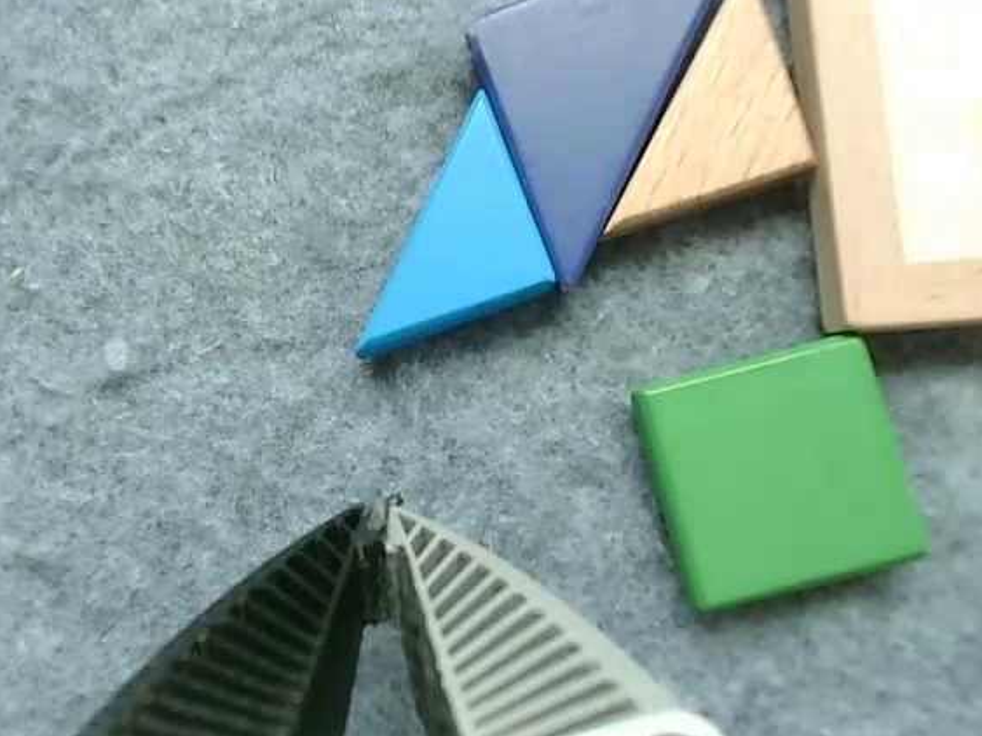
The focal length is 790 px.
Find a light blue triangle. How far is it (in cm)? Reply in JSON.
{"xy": [464, 239], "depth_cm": 12.6}
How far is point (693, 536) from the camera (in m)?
0.12
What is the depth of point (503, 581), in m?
0.10
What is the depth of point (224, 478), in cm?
13.7
